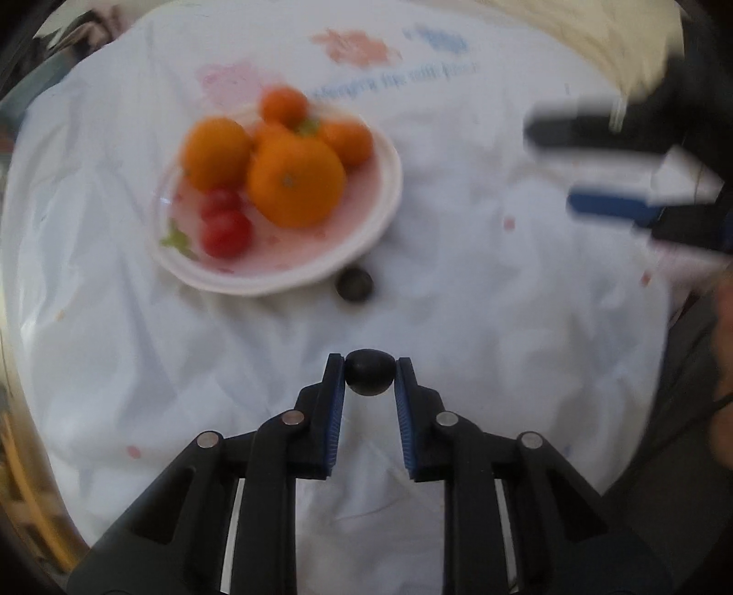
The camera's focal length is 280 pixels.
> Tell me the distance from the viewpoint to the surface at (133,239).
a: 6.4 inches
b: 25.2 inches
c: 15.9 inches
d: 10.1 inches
a
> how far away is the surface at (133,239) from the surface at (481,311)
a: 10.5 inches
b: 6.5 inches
a
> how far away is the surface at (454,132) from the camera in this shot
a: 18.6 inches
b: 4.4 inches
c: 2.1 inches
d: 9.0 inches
d
